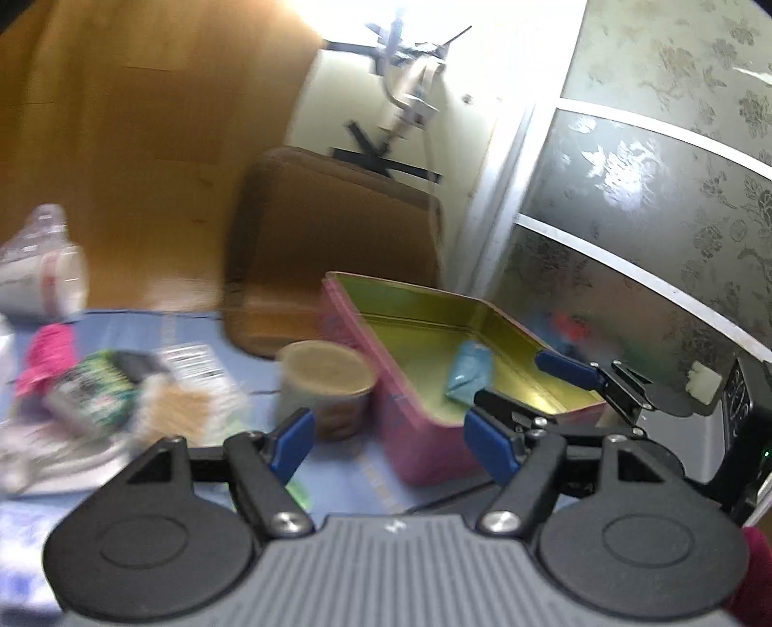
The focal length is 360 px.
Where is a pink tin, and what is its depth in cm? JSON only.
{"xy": [420, 425], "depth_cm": 25.9}
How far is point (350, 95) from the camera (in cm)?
46.0
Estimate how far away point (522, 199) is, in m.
0.669
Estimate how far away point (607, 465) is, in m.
0.073
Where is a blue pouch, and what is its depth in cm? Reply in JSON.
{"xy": [467, 370], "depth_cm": 43.8}
